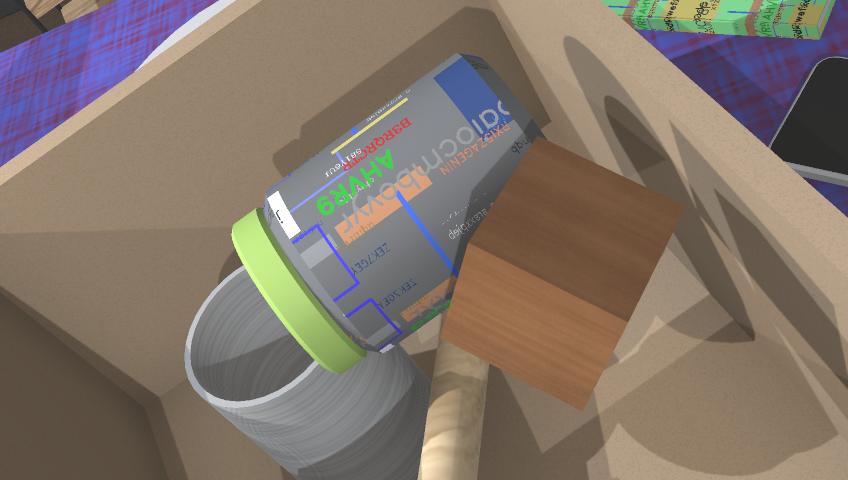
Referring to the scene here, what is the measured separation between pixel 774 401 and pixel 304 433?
0.652ft

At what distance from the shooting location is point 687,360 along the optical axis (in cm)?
52.3

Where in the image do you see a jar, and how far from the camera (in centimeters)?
(386, 213), 41.3 centimeters

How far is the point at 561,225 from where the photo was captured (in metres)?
0.36

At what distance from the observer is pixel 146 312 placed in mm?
609

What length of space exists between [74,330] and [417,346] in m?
0.17

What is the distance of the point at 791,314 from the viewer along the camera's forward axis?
41.4 centimetres

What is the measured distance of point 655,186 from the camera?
1.614 feet

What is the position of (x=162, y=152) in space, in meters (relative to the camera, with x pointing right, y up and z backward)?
(-0.124, 0.041, -0.554)

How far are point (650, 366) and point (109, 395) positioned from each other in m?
0.28

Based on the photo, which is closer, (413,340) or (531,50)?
(531,50)

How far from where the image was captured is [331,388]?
19.15 inches

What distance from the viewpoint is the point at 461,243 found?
16.49 inches

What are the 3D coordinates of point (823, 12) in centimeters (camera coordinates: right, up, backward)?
(20.6, 11.8, -60.6)

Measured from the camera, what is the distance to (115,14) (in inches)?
36.16

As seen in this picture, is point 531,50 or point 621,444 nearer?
point 621,444

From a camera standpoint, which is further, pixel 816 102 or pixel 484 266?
pixel 816 102

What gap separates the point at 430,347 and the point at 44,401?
185 mm
